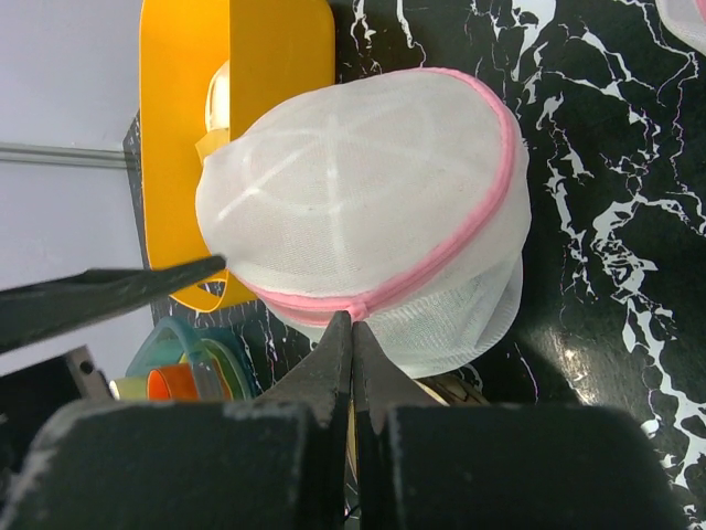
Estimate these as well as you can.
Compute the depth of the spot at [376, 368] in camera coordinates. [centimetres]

9.4 centimetres from the camera.

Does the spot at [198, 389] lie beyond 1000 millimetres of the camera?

No.

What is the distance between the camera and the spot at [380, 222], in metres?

Roughly 0.155 metres from the viewpoint.

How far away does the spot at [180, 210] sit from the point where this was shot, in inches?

It's 19.8 inches away.

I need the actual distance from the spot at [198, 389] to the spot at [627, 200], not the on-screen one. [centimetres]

Close to 46.5 centimetres.

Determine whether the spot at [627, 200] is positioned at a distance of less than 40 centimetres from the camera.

Yes.

